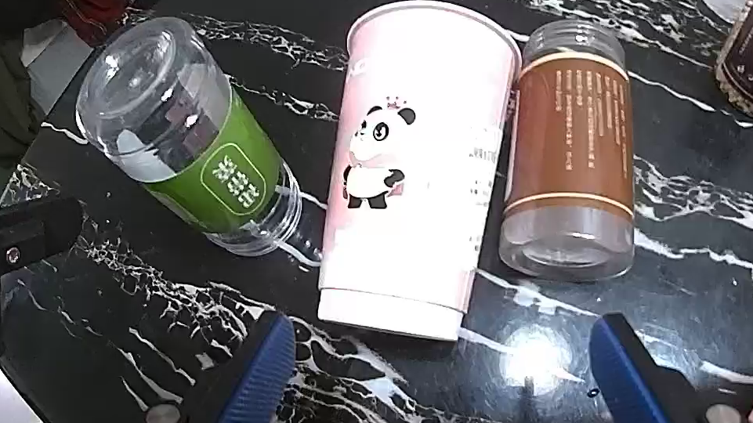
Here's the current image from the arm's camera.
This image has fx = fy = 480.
camera-to-green label located at 229,185 distance: 19.1 centimetres.
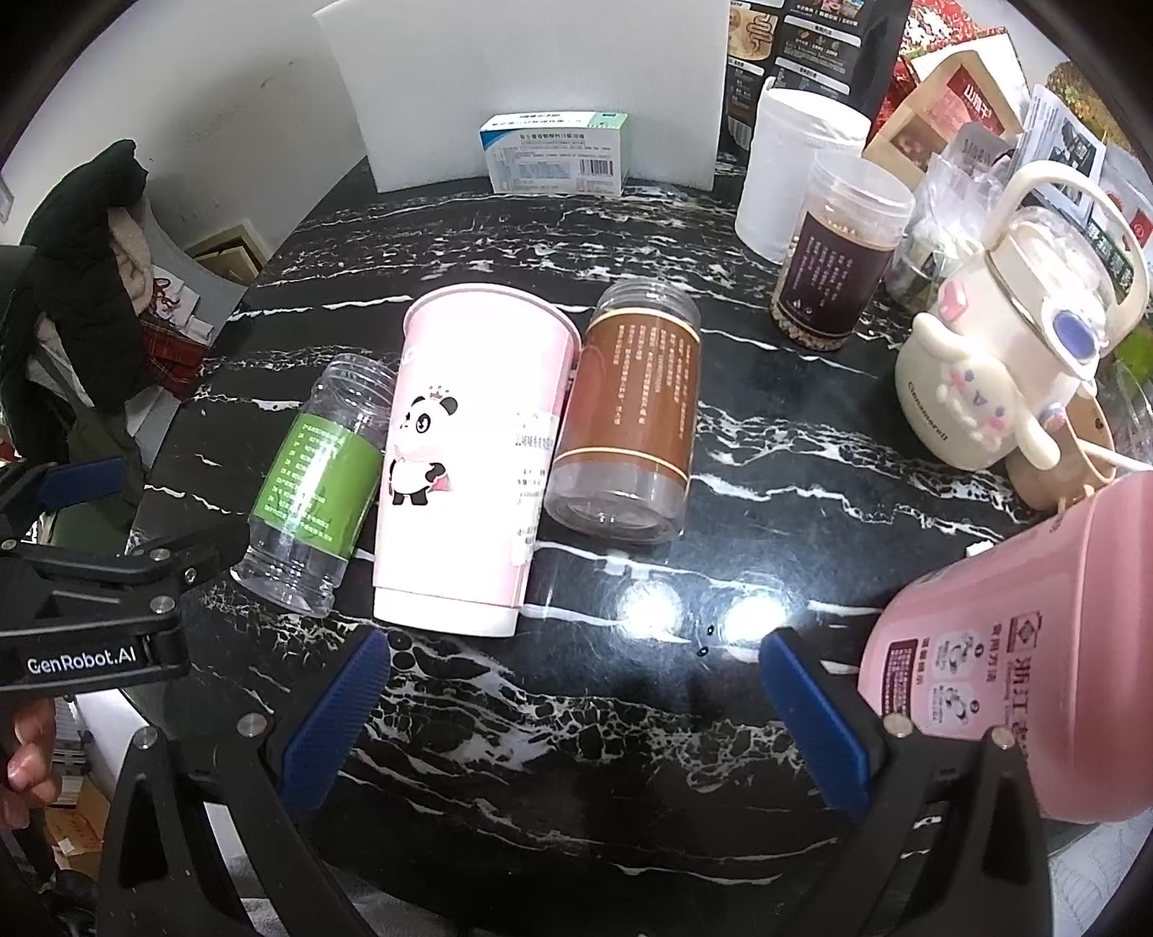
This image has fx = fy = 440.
camera-to-pink cup located at 486,362 distance: 16.5 centimetres.
